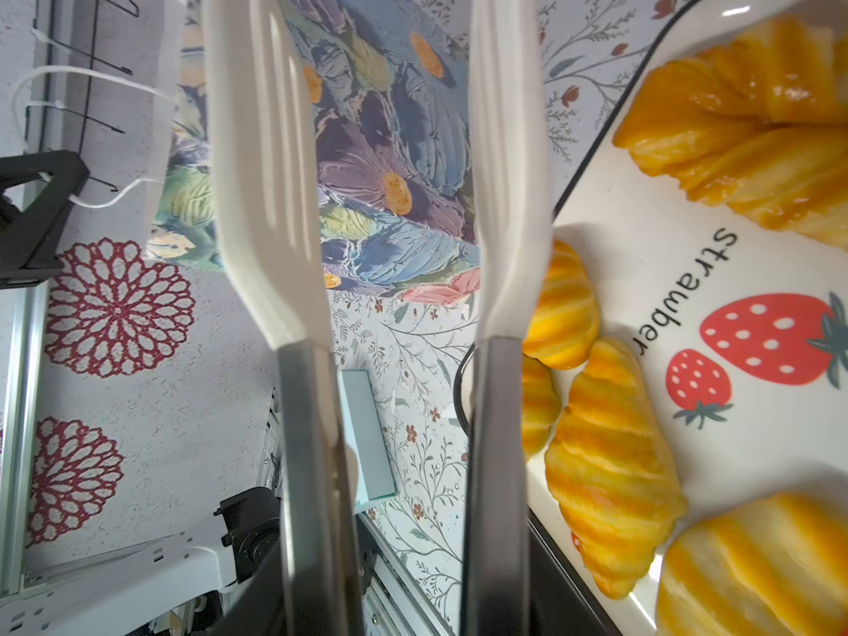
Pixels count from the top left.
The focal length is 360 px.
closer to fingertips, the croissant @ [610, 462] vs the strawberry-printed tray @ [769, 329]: The croissant.
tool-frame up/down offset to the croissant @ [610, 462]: Down 8.3 cm.
